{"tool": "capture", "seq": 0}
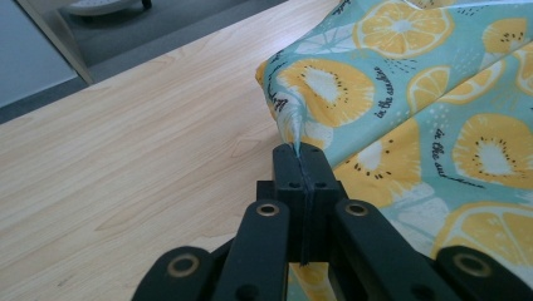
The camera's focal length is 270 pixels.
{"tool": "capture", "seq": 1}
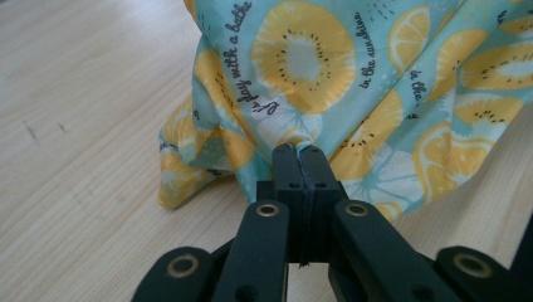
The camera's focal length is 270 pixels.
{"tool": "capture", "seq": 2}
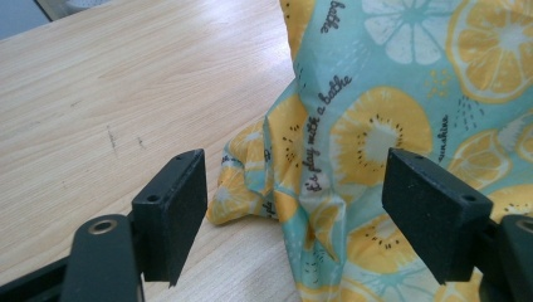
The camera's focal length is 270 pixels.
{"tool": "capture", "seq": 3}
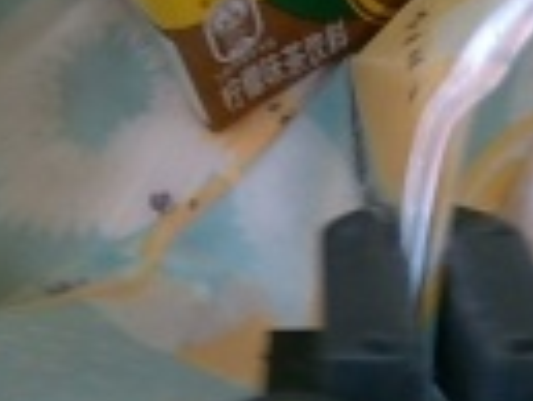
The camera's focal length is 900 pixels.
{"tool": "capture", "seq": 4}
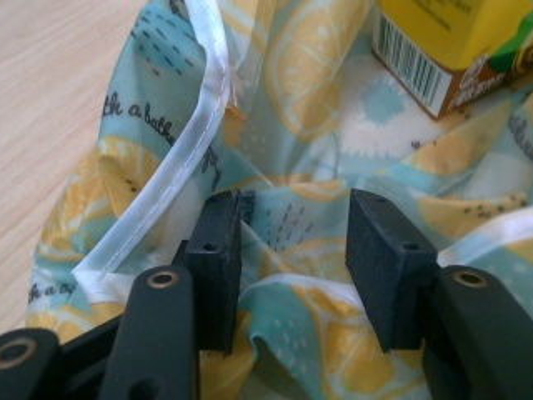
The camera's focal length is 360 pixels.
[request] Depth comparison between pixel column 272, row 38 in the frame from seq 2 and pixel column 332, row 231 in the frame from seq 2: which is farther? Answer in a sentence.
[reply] Pixel column 272, row 38 in the frame from seq 2 is more distant.
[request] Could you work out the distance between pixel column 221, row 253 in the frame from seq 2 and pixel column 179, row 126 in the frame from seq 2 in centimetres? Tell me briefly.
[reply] About 11.7 centimetres apart.
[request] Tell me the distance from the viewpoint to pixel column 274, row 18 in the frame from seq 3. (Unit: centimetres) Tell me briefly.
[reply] Approximately 11.5 centimetres.
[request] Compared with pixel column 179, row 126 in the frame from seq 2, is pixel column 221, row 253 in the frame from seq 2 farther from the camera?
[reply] No
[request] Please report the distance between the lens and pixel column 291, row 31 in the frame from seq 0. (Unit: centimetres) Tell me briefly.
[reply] Looks like 35.2 centimetres.
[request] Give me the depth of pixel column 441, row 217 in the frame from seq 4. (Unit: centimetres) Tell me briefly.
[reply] Roughly 9.6 centimetres from the viewpoint.
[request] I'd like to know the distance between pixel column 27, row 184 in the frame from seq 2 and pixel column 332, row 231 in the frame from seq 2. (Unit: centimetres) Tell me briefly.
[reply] Estimated: 23.5 centimetres.
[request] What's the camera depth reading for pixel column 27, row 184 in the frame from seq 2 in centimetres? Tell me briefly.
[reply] Maybe 21.3 centimetres.
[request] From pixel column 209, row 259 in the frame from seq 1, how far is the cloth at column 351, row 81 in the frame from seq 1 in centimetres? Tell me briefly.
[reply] Straight line: 10.9 centimetres.
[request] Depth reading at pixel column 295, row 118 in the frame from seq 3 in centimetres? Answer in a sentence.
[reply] That's 12.1 centimetres.
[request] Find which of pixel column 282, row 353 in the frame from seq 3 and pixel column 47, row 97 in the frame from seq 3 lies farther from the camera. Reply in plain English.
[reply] Looks like pixel column 47, row 97 in the frame from seq 3.
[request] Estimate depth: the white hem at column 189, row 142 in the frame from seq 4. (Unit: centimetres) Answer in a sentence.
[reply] I'd estimate 8.8 centimetres.
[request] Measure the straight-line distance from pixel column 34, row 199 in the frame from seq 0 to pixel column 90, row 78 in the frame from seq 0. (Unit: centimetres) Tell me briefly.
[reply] Best guess: 115.2 centimetres.
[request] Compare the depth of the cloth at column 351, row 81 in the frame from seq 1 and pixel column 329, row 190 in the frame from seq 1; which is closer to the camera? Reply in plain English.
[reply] Pixel column 329, row 190 in the frame from seq 1, by the look of it.
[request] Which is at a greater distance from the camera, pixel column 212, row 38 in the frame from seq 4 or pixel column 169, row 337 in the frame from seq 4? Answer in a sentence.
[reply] My answer is pixel column 212, row 38 in the frame from seq 4.
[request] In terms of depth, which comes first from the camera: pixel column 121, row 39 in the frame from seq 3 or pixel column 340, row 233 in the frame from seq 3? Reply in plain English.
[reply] Pixel column 340, row 233 in the frame from seq 3, by the look of it.
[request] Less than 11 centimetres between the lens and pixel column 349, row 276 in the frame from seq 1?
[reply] Yes
